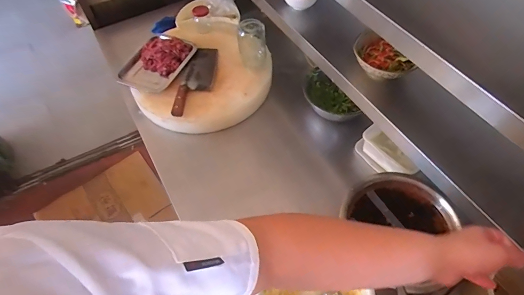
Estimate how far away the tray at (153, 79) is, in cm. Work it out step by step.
Opposite edges: (181, 39), (138, 90)
Real span: about 21.3 cm
Span in pixels = sqrt((181 - 138)^2 + (90 - 39)^2) = 67 px
Focal length: about 330 px
Depth = focal length * real span / span in pixels = 330 * 21.3 / 67 = 104.9 cm
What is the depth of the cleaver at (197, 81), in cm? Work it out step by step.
Opposite edges: (201, 47), (181, 116)
Real span: about 22.1 cm
Span in pixels = sqrt((201 - 181)^2 + (116 - 47)^2) = 72 px
Depth = focal length * real span / span in pixels = 330 * 22.1 / 72 = 101.3 cm
